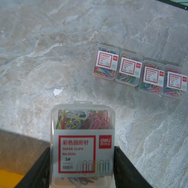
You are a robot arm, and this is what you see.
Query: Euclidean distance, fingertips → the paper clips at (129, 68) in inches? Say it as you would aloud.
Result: Eight inches
